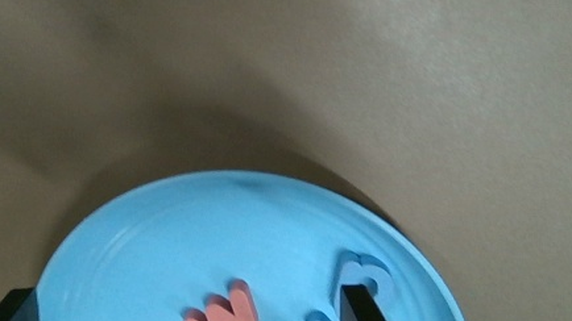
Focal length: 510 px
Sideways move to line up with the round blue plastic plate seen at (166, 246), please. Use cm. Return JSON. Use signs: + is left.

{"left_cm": 1.5}

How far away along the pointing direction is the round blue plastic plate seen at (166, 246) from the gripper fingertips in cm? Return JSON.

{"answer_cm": 6.9}

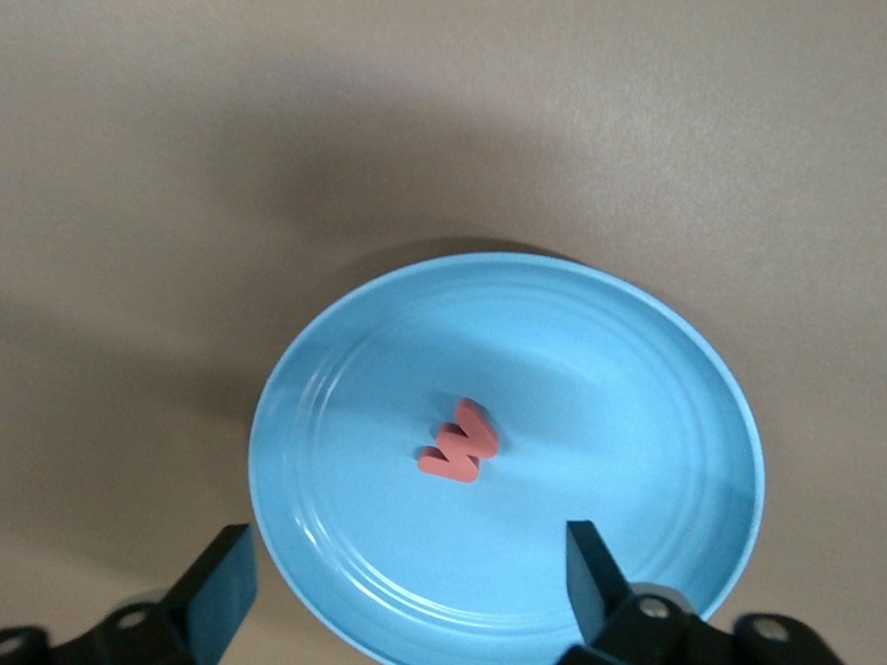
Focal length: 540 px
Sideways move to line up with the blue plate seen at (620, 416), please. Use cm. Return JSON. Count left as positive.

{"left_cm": -8.0}

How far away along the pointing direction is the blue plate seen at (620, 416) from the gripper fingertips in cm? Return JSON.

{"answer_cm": 4.9}

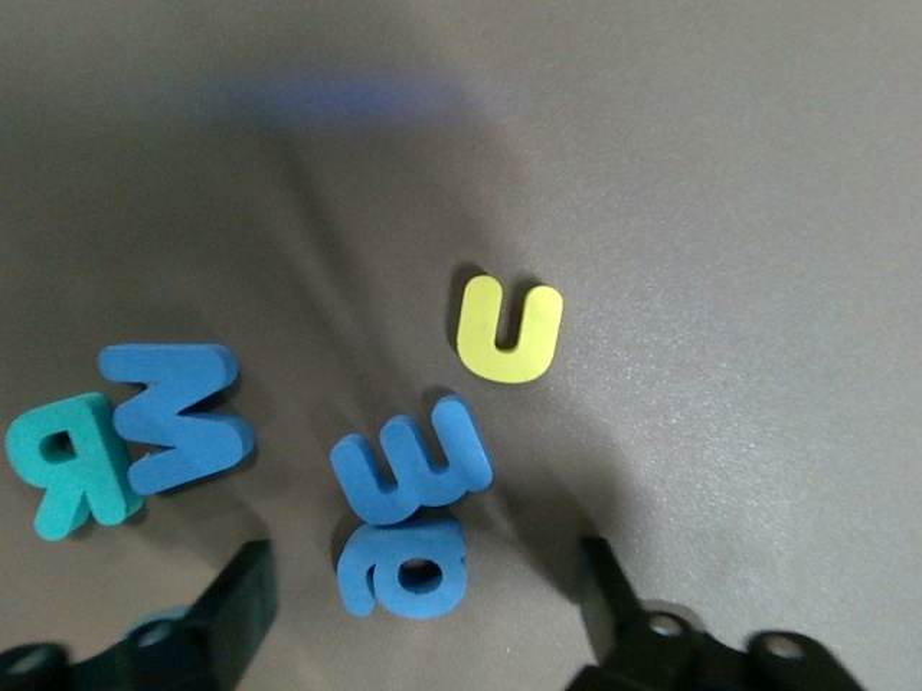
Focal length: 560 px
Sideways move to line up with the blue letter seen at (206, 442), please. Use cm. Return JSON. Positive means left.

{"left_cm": 5.4}

